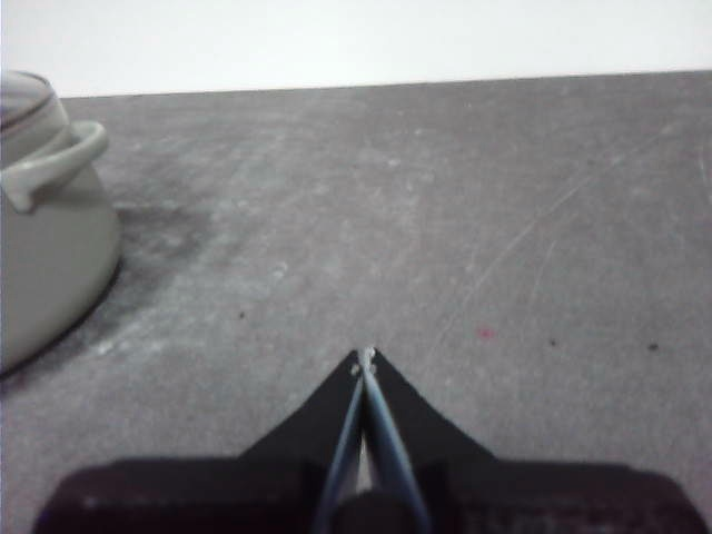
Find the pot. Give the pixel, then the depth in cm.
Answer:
(43, 244), 29.1 cm

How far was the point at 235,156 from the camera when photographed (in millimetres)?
572

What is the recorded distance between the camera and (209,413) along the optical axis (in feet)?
0.893

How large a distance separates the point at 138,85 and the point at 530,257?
0.744 m

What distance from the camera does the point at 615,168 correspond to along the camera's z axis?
0.455 meters

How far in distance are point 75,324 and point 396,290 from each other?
0.221m

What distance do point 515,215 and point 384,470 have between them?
0.337 meters

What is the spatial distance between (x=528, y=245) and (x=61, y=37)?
827mm

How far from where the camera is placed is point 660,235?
0.364 meters

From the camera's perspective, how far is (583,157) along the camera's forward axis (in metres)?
0.482

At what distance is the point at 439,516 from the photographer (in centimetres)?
6.1

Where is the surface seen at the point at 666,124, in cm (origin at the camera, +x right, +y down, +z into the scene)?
(31.5, -14.8, 52.5)

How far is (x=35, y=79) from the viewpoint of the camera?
0.349m

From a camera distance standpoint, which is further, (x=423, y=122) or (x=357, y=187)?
(x=423, y=122)

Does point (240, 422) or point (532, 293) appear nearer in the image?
point (240, 422)

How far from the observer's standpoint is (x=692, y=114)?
21.32 inches

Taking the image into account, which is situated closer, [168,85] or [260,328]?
[260,328]

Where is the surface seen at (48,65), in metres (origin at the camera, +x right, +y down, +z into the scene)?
(-0.531, -0.337, 0.842)
